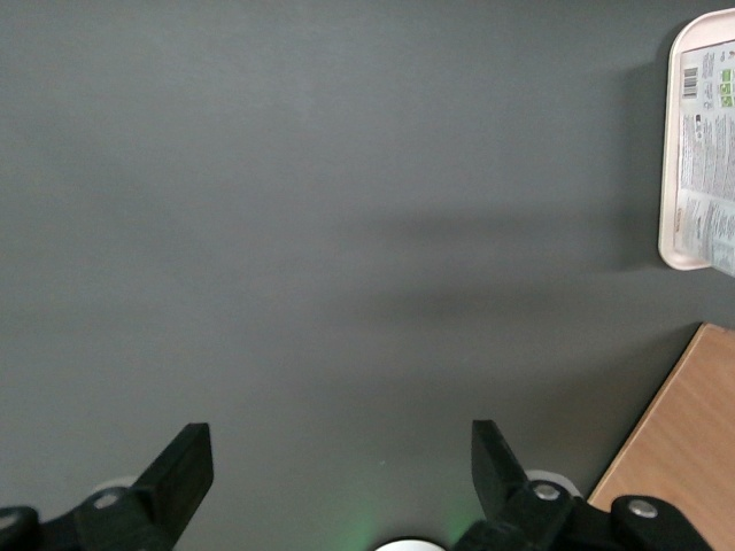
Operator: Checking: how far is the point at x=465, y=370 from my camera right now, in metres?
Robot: Roughly 0.583 metres.
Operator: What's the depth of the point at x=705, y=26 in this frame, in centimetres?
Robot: Roughly 44.8 centimetres.
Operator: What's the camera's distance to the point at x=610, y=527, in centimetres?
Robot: Roughly 9.7 centimetres.
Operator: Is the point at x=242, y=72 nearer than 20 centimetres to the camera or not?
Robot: No.
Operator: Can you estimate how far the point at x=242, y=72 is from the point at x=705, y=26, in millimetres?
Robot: Roughly 474 millimetres.
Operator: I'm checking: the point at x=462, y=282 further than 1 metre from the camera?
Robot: No.
